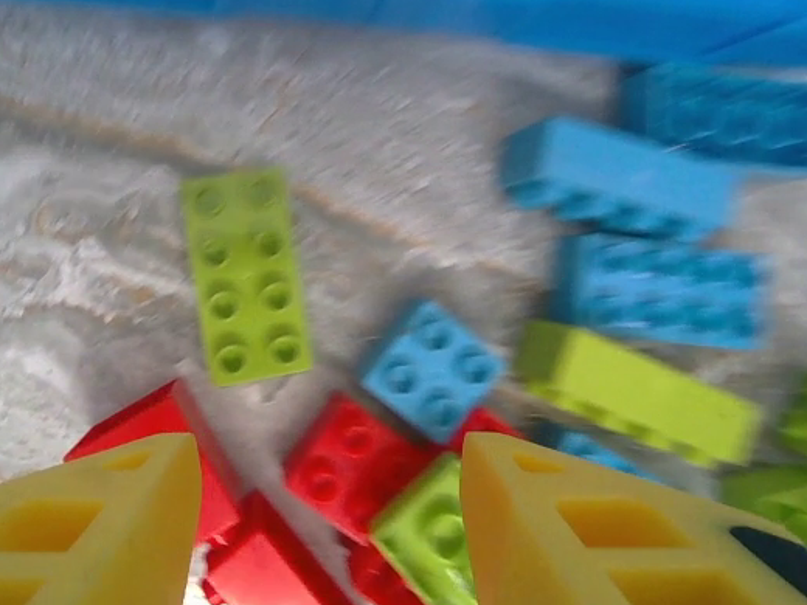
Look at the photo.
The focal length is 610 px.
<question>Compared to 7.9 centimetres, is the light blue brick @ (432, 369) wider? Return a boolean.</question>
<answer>false</answer>
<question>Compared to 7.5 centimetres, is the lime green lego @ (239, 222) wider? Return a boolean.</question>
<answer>false</answer>
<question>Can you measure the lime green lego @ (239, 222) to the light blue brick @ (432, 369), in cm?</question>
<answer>7 centimetres</answer>
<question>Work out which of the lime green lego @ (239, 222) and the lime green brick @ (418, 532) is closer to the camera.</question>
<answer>the lime green brick</answer>
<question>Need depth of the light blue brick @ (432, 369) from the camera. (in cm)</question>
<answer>18 centimetres</answer>
